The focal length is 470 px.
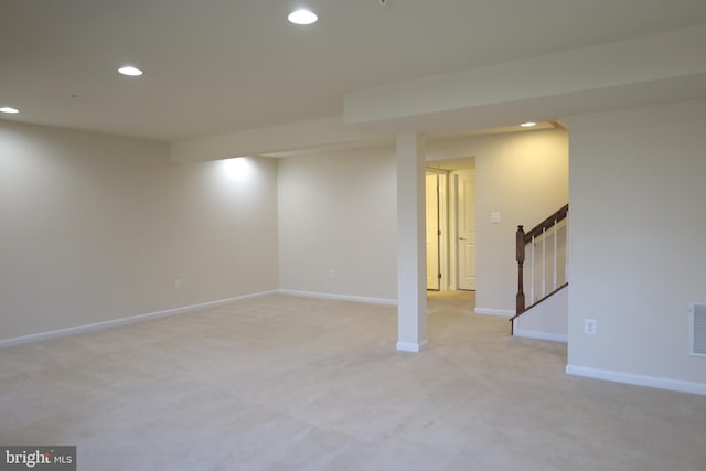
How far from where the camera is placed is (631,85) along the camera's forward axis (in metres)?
2.81

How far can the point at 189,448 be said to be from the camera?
2568 mm

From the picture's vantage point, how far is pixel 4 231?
471 cm

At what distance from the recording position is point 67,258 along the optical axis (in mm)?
5180

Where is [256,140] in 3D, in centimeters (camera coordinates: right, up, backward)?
(-111, 109, -536)

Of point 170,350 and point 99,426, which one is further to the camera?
point 170,350

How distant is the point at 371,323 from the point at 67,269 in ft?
11.3

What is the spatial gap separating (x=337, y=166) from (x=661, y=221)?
15.3 feet

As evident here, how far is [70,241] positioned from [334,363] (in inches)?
133

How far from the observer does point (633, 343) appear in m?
3.48

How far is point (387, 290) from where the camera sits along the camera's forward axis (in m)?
6.77

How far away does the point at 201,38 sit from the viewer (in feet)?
8.64

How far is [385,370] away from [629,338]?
6.09 feet

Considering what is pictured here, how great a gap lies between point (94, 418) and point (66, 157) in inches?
131

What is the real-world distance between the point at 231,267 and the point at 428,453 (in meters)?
5.12

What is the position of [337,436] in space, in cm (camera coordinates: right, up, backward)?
(-9, -115, -269)

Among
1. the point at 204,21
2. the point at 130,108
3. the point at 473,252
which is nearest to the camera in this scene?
the point at 204,21

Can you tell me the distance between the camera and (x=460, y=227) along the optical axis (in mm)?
7836

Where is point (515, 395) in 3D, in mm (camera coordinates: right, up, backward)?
(1136, -1117, -3268)

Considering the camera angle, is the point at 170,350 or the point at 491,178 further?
the point at 491,178

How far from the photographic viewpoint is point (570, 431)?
2.70 meters

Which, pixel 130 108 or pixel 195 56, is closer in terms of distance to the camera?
pixel 195 56

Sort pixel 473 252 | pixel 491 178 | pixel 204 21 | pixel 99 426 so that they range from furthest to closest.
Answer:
pixel 473 252 > pixel 491 178 > pixel 99 426 > pixel 204 21
